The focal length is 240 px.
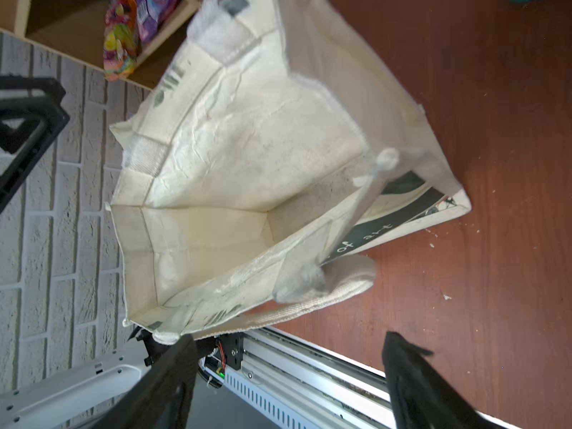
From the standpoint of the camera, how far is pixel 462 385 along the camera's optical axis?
0.870 feet

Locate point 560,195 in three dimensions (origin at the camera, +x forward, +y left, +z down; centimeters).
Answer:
(22.0, -25.4, -1.7)

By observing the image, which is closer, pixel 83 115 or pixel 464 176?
pixel 464 176

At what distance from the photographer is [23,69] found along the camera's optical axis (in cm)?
53.9

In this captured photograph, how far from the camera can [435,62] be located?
28.6 centimetres

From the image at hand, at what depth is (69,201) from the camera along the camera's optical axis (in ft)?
1.984

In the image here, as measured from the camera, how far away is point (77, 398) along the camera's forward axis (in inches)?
13.92

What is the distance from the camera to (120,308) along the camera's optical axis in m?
0.692

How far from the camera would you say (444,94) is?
0.280 meters

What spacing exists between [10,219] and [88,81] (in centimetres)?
36.1

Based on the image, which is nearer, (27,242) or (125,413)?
(125,413)

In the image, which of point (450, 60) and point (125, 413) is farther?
point (450, 60)

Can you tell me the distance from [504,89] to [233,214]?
35.6 cm

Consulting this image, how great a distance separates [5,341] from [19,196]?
11.60 inches

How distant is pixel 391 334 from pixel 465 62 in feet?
1.027

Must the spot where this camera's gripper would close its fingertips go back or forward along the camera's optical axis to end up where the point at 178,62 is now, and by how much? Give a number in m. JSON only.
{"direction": "forward", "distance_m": 0.085}

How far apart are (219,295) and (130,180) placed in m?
0.144

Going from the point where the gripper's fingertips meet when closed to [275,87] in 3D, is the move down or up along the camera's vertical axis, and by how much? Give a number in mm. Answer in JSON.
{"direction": "up", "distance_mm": 153}

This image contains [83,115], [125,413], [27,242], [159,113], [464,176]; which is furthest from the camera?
[83,115]

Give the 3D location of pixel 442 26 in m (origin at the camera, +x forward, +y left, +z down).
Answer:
(0.283, -0.188, -0.211)

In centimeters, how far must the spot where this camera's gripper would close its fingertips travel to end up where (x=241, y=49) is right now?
18.0

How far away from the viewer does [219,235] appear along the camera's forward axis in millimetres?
345

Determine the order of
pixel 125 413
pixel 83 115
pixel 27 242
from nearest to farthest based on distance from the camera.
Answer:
pixel 125 413
pixel 27 242
pixel 83 115

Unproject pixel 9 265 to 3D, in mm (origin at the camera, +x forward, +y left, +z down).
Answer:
(531, 597, 104)

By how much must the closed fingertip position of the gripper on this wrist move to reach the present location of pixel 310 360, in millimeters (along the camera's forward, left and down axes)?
(294, -39, 170)

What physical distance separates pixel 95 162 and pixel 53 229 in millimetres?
180

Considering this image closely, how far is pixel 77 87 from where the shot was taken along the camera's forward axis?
0.612 metres
